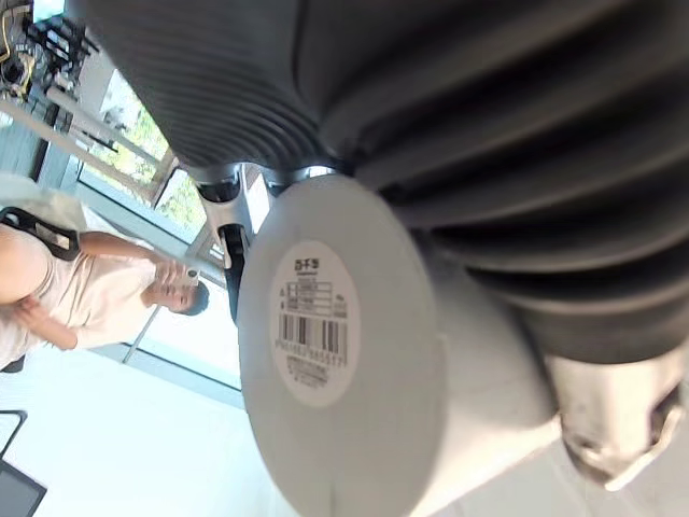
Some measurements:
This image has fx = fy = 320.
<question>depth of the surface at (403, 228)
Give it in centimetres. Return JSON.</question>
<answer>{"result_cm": 6.3}</answer>
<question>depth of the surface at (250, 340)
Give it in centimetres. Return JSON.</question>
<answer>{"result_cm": 10.3}</answer>
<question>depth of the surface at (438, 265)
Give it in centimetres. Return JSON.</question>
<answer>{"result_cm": 6.2}</answer>
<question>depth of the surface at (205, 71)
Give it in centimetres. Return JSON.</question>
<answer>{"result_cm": 6.4}</answer>
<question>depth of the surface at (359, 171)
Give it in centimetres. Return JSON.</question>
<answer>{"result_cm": 6.7}</answer>
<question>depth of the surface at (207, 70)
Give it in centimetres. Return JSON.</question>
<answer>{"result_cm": 6.4}</answer>
